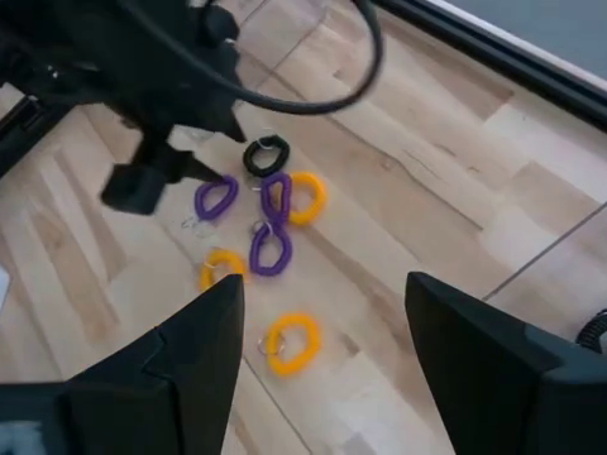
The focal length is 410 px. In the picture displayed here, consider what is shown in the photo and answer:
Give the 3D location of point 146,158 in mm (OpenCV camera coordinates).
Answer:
(-122, -53, 315)

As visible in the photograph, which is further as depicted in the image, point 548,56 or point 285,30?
point 285,30

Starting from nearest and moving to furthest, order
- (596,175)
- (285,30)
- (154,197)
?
(154,197) → (596,175) → (285,30)

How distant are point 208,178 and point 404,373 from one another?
0.778 ft

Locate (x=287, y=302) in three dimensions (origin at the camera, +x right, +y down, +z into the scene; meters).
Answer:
(-0.015, 0.070, 0.383)

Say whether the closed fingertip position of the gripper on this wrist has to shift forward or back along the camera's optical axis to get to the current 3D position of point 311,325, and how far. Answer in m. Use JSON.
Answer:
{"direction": "forward", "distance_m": 0.258}

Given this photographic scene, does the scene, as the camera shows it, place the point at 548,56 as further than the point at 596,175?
Yes

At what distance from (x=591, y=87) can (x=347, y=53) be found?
0.236m

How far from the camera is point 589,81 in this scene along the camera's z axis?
1.164 feet

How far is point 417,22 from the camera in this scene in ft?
1.436

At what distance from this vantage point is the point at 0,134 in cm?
59.4

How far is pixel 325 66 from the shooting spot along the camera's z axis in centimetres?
46.4

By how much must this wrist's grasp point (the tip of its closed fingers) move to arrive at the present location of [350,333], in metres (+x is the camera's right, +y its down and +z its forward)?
(0.033, 0.073, 0.246)

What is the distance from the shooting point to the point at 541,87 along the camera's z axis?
369 mm

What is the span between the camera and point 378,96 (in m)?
0.428

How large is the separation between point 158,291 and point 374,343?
23.2 cm

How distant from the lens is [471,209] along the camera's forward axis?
1.180 feet

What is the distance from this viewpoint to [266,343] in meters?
0.376

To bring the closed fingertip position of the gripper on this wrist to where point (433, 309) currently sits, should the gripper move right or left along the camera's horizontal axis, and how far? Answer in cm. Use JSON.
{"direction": "right", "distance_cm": 2.0}

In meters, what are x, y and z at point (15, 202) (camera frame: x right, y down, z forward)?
(-0.400, -0.034, 0.557)

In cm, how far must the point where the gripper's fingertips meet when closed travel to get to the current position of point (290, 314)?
27.6

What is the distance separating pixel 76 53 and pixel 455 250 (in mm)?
305

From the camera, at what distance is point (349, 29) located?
471 mm

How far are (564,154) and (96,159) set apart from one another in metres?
0.527

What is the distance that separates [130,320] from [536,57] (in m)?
0.473

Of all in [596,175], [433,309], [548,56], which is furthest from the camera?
[548,56]

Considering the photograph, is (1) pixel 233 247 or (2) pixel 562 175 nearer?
(2) pixel 562 175
